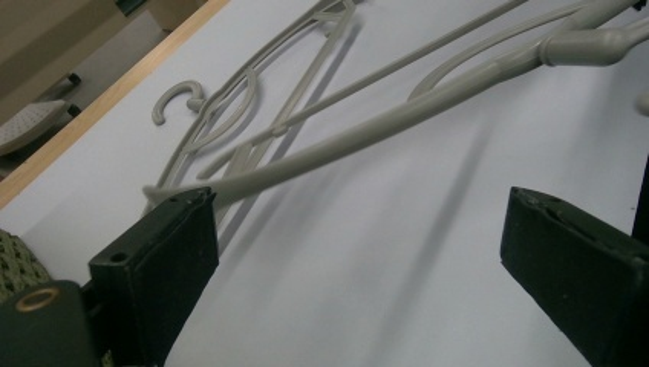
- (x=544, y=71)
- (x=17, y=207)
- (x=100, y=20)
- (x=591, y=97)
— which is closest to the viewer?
(x=591, y=97)

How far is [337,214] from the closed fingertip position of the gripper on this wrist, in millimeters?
126

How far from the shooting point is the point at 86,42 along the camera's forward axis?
4.104ft

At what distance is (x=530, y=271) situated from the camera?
8.4 centimetres

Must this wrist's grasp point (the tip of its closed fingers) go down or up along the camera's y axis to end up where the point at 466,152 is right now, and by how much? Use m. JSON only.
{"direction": "up", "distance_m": 0.030}

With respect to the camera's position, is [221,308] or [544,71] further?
[544,71]

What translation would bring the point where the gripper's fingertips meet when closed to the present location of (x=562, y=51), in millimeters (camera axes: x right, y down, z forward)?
(82, -58, 13)

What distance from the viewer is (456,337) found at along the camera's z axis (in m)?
0.177

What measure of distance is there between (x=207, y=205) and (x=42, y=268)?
0.286 meters

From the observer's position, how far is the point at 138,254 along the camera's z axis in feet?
0.208

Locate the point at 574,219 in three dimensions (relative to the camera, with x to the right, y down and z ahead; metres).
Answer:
(0.055, 0.008, 0.073)

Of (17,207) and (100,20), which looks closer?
(17,207)

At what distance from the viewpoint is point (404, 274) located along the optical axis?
203mm

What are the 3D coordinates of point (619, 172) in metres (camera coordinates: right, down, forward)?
(0.180, -0.007, 0.202)

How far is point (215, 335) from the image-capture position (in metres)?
0.213

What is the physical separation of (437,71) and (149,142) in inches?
11.44

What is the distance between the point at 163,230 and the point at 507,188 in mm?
211

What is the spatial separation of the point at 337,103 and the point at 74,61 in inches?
54.64

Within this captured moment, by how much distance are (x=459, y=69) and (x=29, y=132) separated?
6.169 feet

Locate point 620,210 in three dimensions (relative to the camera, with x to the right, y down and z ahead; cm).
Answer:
(17.0, 1.6, 19.0)

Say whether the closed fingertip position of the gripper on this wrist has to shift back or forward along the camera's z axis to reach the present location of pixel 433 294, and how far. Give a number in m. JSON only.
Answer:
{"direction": "forward", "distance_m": 0.079}

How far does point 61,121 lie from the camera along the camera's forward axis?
62.48 inches

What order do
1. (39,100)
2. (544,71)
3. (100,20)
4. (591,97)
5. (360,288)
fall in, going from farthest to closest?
(39,100) → (100,20) → (544,71) → (591,97) → (360,288)

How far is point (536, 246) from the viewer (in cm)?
8.1

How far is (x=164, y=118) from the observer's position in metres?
0.361

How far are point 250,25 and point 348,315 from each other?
0.385 meters

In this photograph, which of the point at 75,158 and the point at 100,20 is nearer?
the point at 75,158
